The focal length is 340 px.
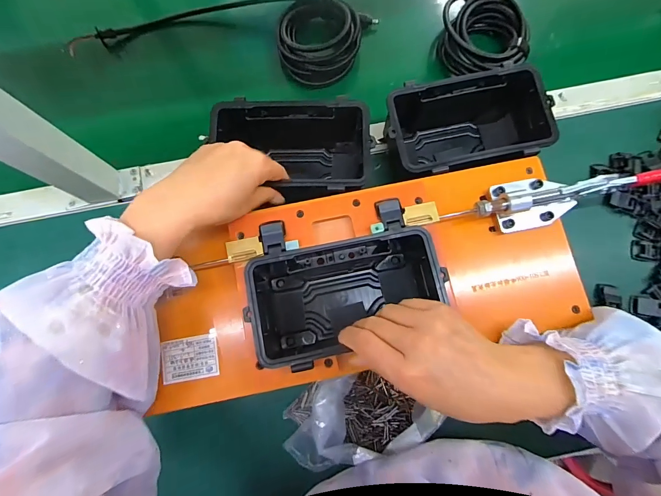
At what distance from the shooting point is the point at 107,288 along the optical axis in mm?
248

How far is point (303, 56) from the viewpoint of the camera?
45.8cm

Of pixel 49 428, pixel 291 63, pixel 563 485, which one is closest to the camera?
pixel 49 428

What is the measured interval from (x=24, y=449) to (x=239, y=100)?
1.142ft

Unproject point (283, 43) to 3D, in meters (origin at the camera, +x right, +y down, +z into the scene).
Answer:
(-0.064, -0.276, 0.455)

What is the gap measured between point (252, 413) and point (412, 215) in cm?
28.2

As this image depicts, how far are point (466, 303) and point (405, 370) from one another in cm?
12.6

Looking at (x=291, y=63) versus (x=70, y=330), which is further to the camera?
(x=291, y=63)

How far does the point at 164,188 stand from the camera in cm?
27.9

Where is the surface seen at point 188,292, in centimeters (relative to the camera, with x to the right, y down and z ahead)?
(-14.9, 4.7, 35.4)

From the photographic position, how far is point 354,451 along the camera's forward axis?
35.4 cm

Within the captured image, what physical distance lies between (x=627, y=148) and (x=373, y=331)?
453 mm

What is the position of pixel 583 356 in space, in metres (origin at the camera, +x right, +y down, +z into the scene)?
(0.202, 0.087, 0.269)

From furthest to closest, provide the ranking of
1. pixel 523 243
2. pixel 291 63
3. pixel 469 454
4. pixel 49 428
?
pixel 291 63
pixel 523 243
pixel 469 454
pixel 49 428

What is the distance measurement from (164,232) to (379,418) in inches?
11.78

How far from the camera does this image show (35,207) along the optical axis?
1.502ft

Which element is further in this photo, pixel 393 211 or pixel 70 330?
pixel 393 211

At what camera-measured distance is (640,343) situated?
0.876 ft

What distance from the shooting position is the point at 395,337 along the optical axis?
0.259 m

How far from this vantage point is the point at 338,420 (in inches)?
14.05

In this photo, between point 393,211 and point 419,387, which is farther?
point 393,211

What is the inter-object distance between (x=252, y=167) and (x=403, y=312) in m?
0.183

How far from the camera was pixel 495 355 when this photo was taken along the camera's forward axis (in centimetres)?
25.4
